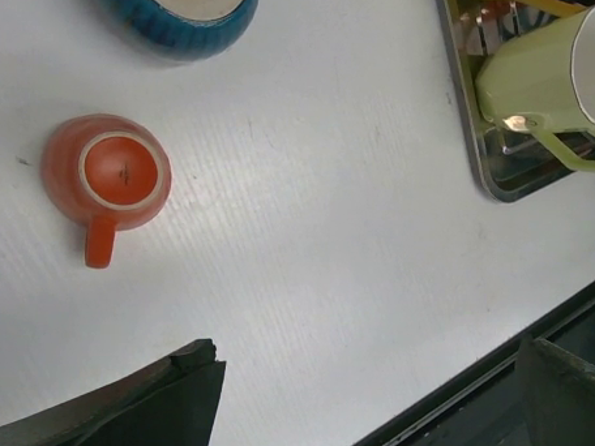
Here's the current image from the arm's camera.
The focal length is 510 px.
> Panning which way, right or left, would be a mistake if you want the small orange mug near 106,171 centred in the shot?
Right
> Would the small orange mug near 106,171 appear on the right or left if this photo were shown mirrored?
Right
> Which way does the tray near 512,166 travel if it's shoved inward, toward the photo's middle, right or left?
Left
